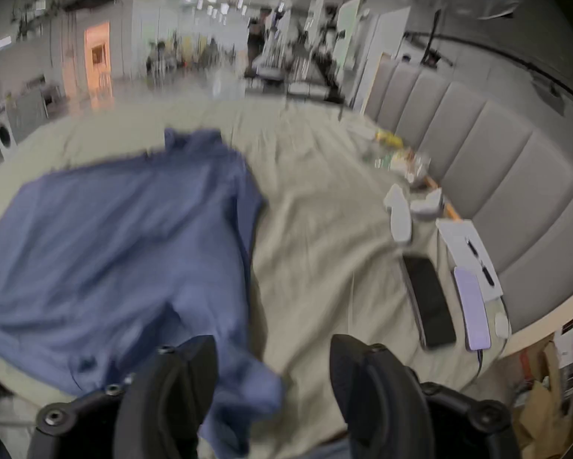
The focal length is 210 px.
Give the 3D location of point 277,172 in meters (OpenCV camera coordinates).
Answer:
(-0.016, -0.114, 0.418)

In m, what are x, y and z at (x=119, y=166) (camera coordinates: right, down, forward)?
(-0.352, -0.143, 0.348)

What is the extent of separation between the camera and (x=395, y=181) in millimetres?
497

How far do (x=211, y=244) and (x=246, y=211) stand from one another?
0.086 m

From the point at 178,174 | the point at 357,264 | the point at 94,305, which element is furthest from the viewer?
the point at 178,174

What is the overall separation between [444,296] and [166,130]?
2.199 feet

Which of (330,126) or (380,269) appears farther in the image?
(330,126)

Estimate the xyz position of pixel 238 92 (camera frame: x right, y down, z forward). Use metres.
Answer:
(-0.750, -2.266, 2.981)

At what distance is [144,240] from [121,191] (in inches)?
5.76

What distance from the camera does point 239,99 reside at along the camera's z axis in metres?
0.802

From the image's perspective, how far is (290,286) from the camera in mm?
252

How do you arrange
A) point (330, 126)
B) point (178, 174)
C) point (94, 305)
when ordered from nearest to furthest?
point (94, 305) → point (178, 174) → point (330, 126)

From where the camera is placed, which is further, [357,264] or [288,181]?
[288,181]

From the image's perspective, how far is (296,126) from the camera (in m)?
0.632

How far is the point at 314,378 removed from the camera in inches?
7.08

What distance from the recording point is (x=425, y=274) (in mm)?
300

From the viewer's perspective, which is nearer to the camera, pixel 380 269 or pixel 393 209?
pixel 380 269

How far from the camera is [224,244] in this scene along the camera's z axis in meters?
0.255

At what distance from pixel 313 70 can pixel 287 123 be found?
421.8cm

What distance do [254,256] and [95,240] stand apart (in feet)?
0.811

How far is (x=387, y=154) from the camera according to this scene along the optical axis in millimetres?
593

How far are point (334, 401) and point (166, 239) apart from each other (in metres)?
0.286

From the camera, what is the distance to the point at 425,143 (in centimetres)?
58.2
